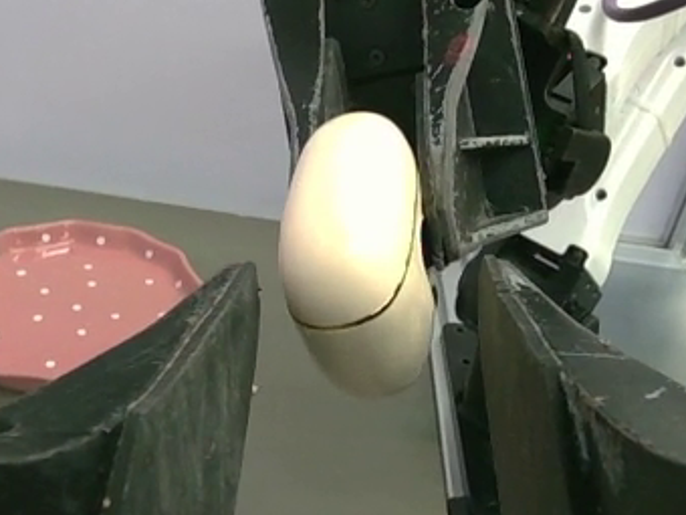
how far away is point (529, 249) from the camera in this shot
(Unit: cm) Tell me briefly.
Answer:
Somewhere near 49.5 centimetres.
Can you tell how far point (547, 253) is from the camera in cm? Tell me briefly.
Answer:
49.2 centimetres.
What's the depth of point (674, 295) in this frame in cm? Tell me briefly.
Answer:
78.4 centimetres from the camera.
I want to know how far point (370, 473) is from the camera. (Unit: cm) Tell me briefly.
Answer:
About 53.2 centimetres.
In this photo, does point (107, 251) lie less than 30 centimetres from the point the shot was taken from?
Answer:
No.
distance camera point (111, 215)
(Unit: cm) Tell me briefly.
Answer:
Depth: 74.0 centimetres.
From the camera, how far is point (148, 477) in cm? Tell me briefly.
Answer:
Approximately 8.1 centimetres.
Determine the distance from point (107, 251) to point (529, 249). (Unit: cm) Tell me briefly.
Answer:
Around 36.2 centimetres, point to point.
